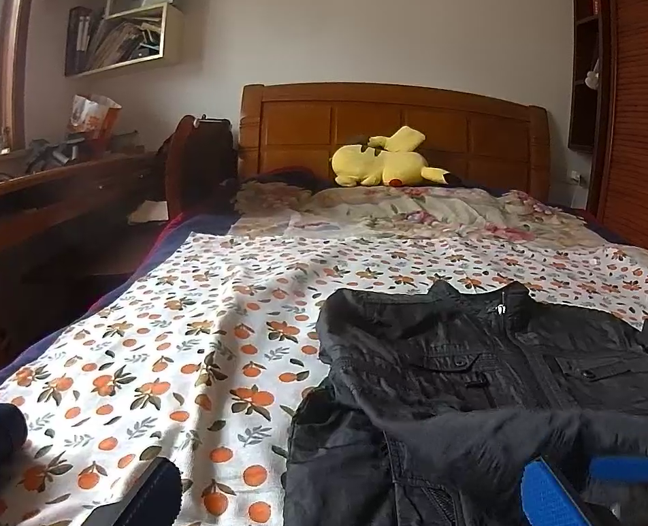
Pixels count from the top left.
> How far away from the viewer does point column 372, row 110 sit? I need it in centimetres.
~186.0 centimetres
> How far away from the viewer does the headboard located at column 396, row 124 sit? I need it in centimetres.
~185.9 centimetres
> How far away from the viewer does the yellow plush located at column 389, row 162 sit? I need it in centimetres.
~170.6 centimetres
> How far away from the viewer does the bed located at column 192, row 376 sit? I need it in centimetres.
~44.5 centimetres
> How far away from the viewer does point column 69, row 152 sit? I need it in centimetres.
~150.3 centimetres
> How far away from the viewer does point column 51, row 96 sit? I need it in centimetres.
~157.9 centimetres
